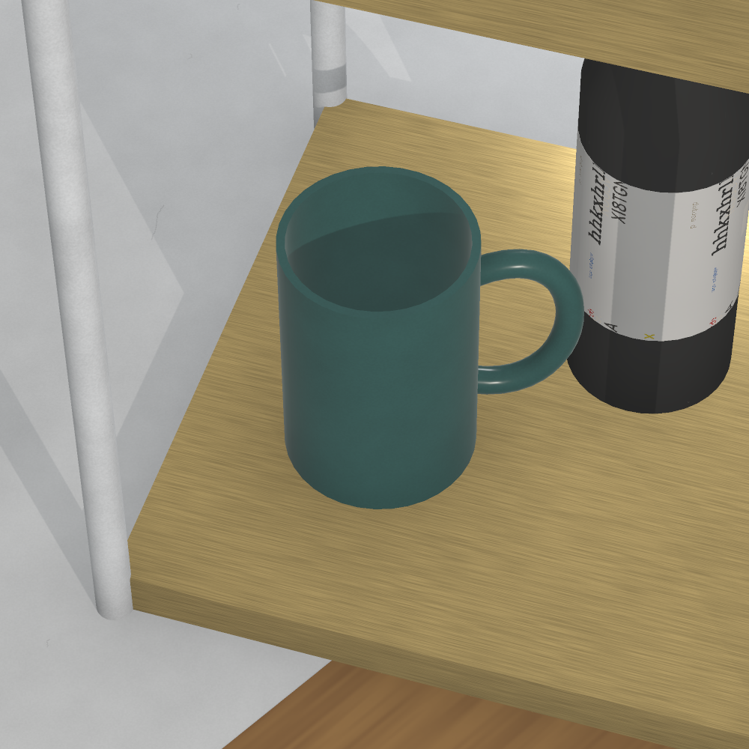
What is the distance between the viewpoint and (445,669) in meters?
1.11

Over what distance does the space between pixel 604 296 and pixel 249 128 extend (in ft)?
0.70

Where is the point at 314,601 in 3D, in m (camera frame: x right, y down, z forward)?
(-0.020, 0.077, 1.118)

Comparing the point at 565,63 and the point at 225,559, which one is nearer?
the point at 225,559

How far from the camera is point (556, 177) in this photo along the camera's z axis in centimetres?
124.4

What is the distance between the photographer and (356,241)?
3.714 feet

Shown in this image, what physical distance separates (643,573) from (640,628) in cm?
2.3

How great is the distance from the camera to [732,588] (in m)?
1.12

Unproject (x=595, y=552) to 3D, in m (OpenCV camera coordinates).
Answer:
(0.076, 0.061, 1.131)

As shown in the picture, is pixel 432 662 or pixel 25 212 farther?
pixel 25 212

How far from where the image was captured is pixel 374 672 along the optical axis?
1120 mm

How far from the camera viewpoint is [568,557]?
3.705 feet

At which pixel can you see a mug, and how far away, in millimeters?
[401, 368], 1086 millimeters

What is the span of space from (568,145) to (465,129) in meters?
0.04

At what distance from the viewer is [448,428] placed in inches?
44.25

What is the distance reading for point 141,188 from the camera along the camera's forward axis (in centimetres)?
126.7

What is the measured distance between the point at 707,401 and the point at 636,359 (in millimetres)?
40
